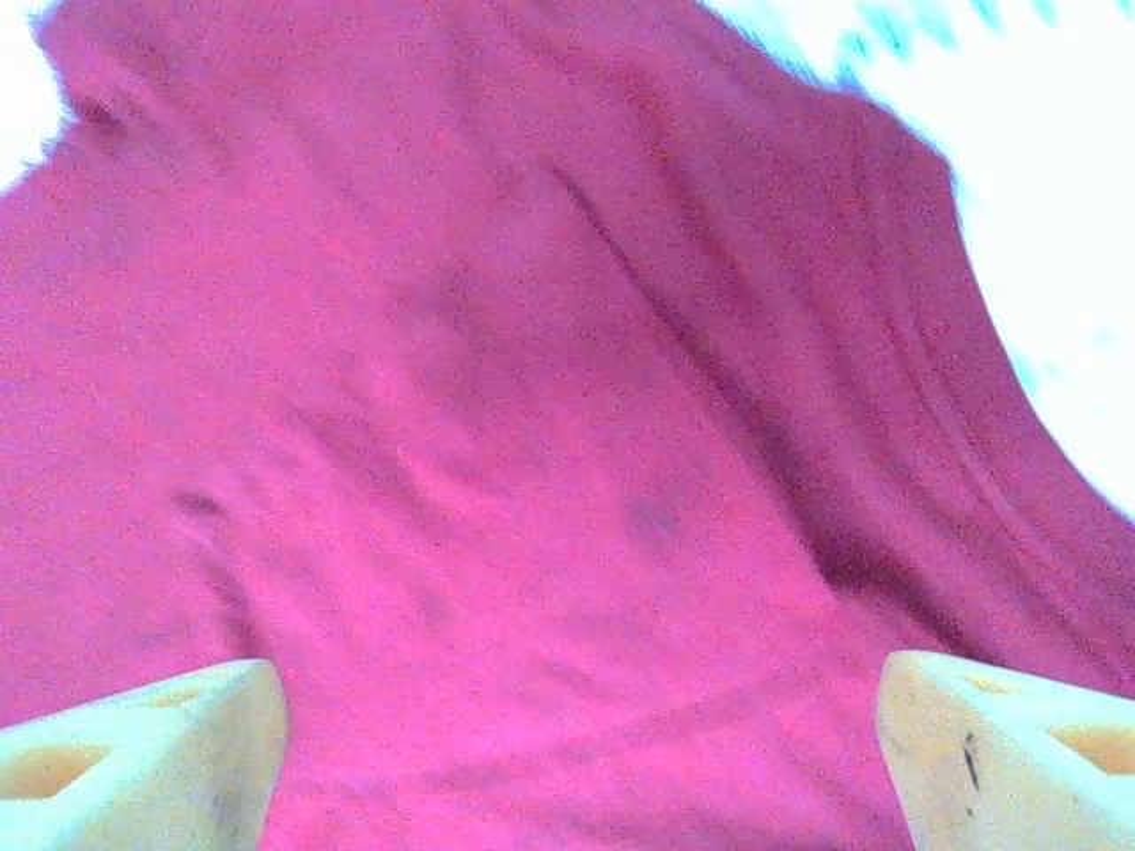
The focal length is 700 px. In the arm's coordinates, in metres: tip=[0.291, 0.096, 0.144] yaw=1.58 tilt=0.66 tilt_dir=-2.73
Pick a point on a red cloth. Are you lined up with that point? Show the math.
Red cloth: pixel (518, 371)
Where the gripper would land if it went straight down: (696, 601)
Offset right in the picture ~ -0.056 m
Offset up in the picture ~ 0.077 m
Picture right, in the arm's axes = (cos(yaw), sin(yaw)) = (cos(1.58), sin(1.58)) = (-0.009, 1.000)
Picture up, in the arm's axes = (-sin(yaw), cos(yaw)) = (-1.000, -0.009)
Move = offset right * picture right + offset up * picture up = -0.056 * (-0.009, 1.000) + 0.077 * (-1.000, -0.009) = (-0.076, -0.057) m
Target = tip + move = (0.291, 0.096) + (-0.076, -0.057) = (0.215, 0.039) m
Distance to move = sqrt((-0.076)**2 + (-0.057)**2) = 0.095 m
Lined up (within 0.02 m)? 0.095 >= 0.02, so no
